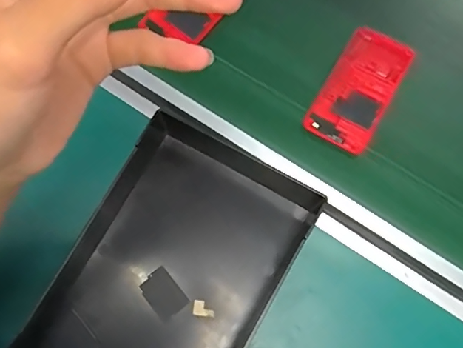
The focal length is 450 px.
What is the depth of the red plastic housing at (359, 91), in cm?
43.3
